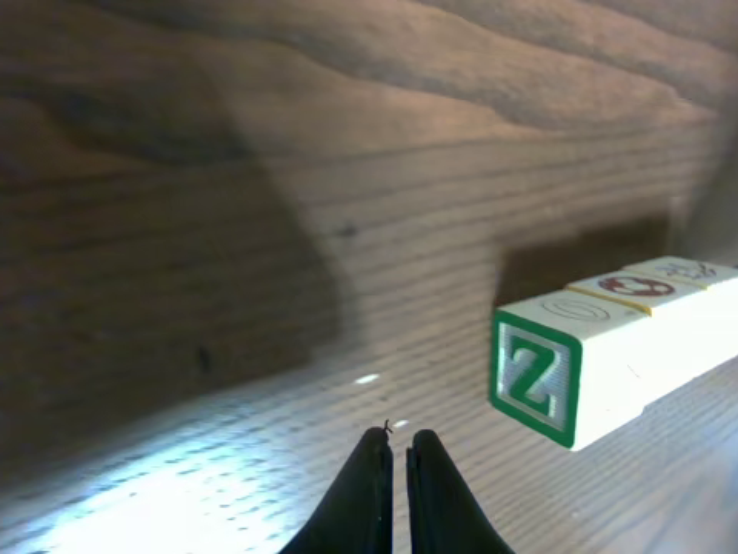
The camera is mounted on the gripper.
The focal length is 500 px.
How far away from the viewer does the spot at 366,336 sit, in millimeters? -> around 116 mm
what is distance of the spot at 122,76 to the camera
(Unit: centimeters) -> around 8.1 cm
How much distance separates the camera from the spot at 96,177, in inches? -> around 3.2 in
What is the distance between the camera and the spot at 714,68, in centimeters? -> around 17.2 cm
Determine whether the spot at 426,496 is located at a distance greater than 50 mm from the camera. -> yes
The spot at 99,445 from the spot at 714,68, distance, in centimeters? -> around 21.8 cm
